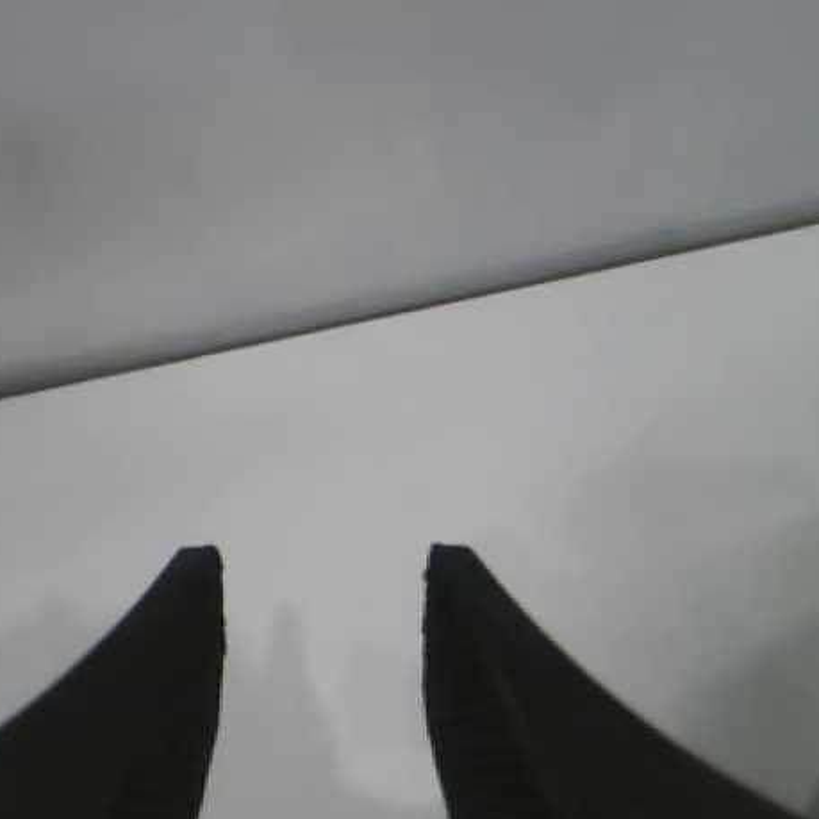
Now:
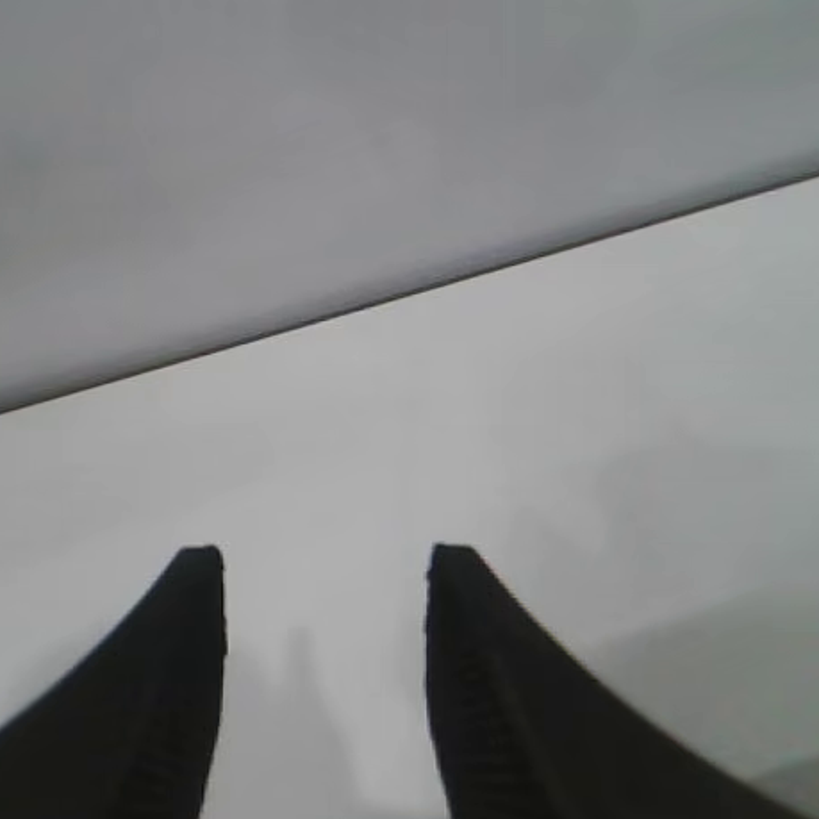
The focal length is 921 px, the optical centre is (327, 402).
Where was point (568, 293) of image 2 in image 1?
[647, 306]
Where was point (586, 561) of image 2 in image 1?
[655, 596]
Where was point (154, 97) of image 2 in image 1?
[249, 53]
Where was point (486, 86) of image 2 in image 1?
[600, 73]
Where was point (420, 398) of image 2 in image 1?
[484, 407]
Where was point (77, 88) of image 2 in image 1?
[168, 35]
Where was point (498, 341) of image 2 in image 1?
[571, 352]
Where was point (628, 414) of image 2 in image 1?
[707, 441]
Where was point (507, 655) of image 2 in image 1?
on the gripper
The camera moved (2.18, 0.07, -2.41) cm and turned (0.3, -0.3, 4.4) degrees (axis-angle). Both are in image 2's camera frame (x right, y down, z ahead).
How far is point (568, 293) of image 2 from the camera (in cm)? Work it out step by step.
Match in image 1: (647, 306)
Lens distortion: small
With the camera's turn undone = (647, 306) rotated by (-0.3, 0.3, -4.4) degrees = (644, 286)
Disparity in x = 644 − 568 = 76 px
Pixels from centre = 644 − 327 = 317 px
Depth = (focal length × move right − pixels from centre × move ahead) / disparity = (921 × 2.18 − 317 × (-2.41)) / 76 = (2007.78 − (-763.97)) / 76 = 2771.75 / 76 = 36.5 cm
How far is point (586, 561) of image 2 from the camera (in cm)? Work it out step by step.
Match in image 1: (655, 596)
Lens distortion: small
With the camera's turn undone = (655, 596) rotated by (-0.3, 0.3, -4.4) degrees = (675, 575)
Disparity in x = 675 − 586 = 89 px
Pixels from centre = 675 − 327 = 348 px
Depth = (focal length × move right − pixels from centre × move ahead) / disparity = (921 × 2.18 − 348 × (-2.41)) / 89 = (2007.78 − (-838.68)) / 89 = 2846.46 / 89 = 32.0 cm
